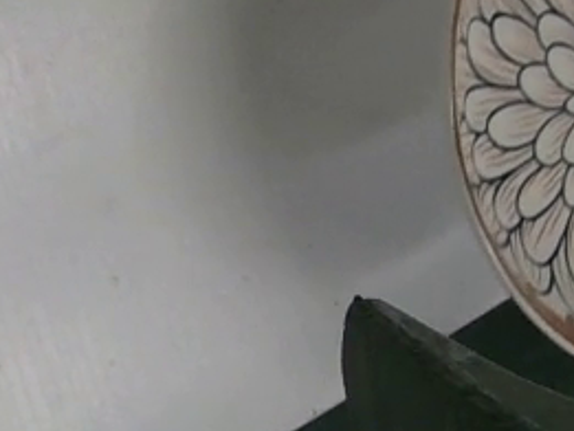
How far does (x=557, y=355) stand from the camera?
0.52 meters

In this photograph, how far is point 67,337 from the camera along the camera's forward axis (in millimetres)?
344

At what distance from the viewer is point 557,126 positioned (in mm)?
359

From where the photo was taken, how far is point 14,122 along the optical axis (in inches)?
12.92

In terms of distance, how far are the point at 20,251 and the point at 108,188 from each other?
42 mm

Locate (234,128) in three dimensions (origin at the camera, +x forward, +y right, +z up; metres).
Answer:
(0.389, -0.023, 0.035)

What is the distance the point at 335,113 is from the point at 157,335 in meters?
0.13

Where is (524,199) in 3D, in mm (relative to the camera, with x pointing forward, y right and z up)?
(350, 79, 6)

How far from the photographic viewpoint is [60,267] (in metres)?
0.34

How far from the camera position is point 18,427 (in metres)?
0.33

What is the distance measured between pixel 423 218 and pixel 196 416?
146mm

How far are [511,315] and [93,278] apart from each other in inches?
9.14

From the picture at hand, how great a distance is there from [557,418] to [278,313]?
1.009 feet

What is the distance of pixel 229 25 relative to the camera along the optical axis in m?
0.39

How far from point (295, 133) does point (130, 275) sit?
0.10 metres

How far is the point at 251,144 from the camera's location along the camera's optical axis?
395 mm

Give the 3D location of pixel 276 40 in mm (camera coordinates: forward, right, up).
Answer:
(401, -6, 72)

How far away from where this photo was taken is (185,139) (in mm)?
375
